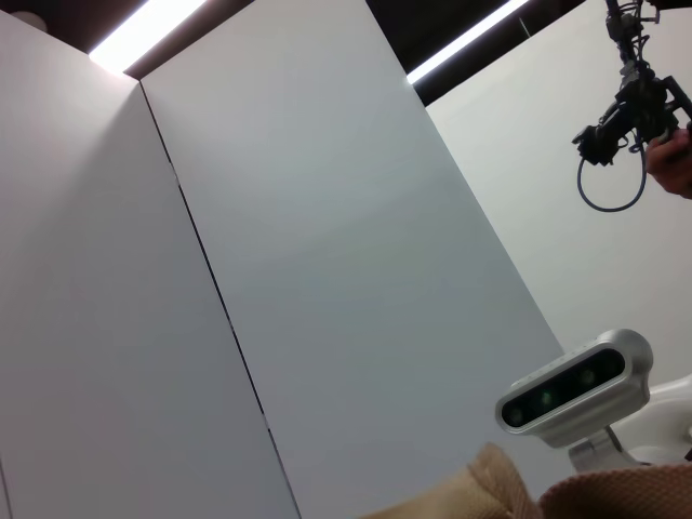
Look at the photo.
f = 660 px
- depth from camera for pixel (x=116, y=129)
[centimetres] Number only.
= 109
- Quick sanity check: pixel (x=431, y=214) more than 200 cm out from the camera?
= no
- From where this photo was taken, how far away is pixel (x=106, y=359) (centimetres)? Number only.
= 79
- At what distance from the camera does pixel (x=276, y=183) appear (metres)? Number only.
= 1.07
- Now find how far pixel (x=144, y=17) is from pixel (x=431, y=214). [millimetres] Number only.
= 2927
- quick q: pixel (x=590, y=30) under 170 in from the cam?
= yes
